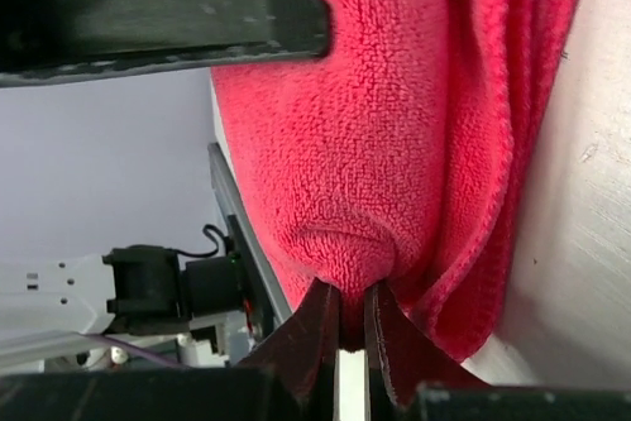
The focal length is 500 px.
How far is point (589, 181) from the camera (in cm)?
10.4
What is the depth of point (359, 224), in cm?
12.8
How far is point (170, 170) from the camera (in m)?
0.754
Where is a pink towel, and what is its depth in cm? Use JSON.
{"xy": [382, 152], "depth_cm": 12.1}
